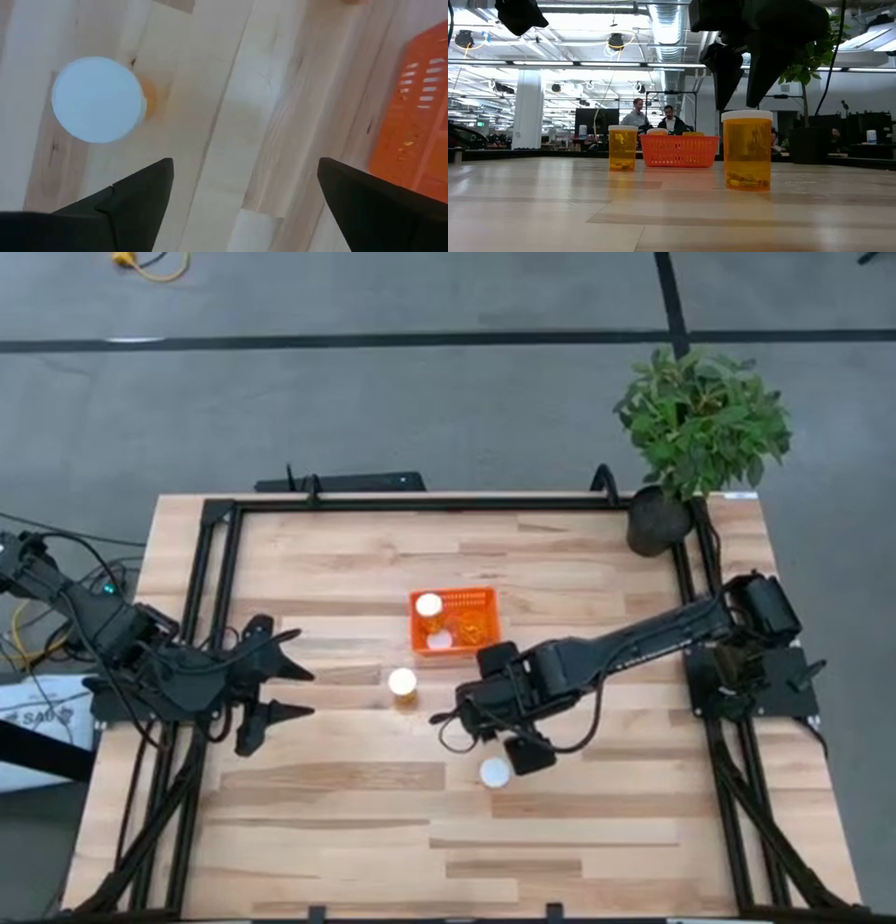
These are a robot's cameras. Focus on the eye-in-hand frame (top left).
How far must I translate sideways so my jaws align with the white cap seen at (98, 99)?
left: 7.6 cm
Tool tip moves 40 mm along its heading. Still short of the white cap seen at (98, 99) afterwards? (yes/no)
no
